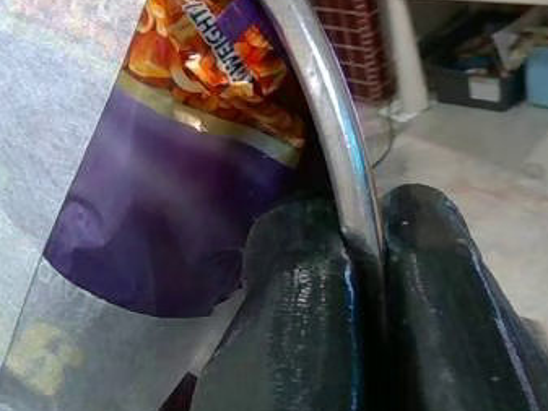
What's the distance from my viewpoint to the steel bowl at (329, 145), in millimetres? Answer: 89 mm
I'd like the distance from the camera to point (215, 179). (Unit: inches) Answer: 4.0 in
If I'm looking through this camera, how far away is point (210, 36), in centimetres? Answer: 9.5 cm
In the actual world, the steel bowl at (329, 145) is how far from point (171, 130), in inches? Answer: 1.0 in
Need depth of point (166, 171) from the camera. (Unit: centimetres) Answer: 10.1 cm
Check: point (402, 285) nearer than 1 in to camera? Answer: nope
